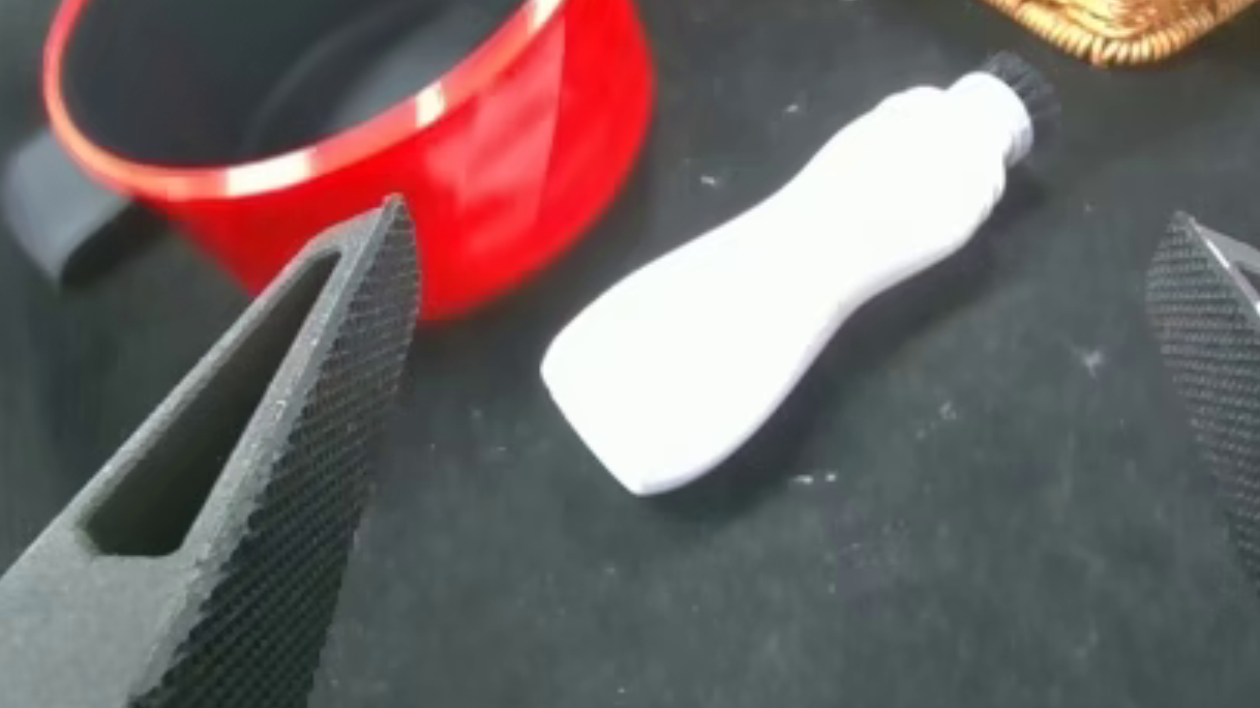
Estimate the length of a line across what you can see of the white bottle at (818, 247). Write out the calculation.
True span ≈ 14.9 cm
Edge pixels: (585, 442), (1028, 73)
Apparent span = √((1028 − 585)² + (442 − 73)²) = 577 px
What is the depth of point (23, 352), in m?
0.297
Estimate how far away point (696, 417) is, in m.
0.225
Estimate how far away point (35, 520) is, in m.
0.260
